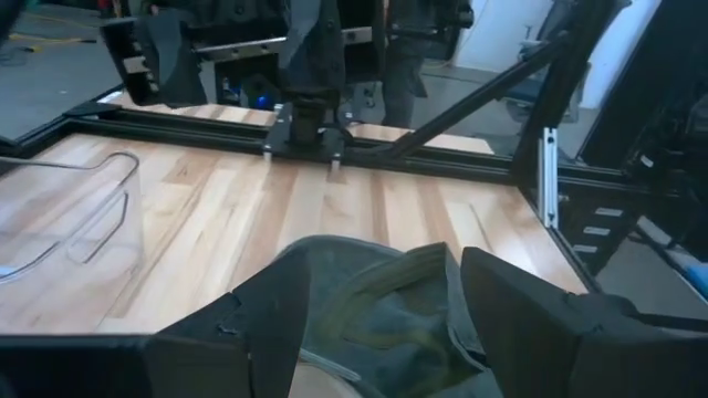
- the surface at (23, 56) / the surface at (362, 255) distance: 403.3 cm
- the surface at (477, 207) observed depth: 52.7 cm
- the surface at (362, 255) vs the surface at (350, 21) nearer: the surface at (350, 21)
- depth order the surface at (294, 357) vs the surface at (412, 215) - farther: the surface at (412, 215)
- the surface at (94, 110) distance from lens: 57.8 cm
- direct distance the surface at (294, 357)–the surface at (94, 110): 66.7 cm
